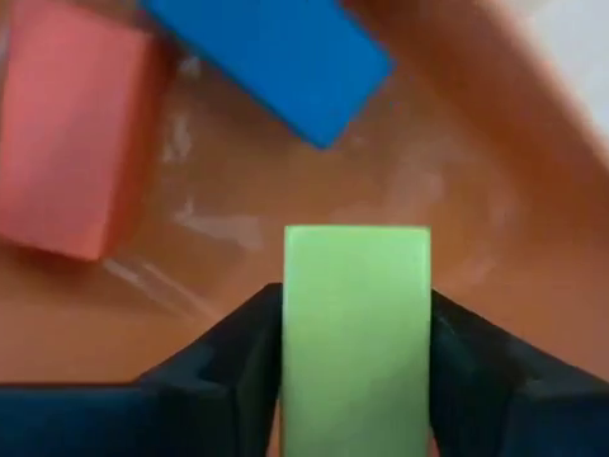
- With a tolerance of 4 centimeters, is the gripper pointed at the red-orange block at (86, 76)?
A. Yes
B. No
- B. No
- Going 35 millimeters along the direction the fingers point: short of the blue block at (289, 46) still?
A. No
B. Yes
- A. No
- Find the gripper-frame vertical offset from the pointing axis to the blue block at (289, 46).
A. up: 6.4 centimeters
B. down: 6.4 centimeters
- A. up: 6.4 centimeters
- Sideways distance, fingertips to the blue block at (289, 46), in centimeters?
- Left: 1.6 centimeters
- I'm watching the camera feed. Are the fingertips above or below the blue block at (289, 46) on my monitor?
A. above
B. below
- B. below
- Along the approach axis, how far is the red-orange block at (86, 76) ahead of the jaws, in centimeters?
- 1.1 centimeters
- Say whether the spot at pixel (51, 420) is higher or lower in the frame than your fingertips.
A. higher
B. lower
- B. lower
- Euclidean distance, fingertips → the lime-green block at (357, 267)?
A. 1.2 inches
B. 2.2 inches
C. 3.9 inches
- A. 1.2 inches
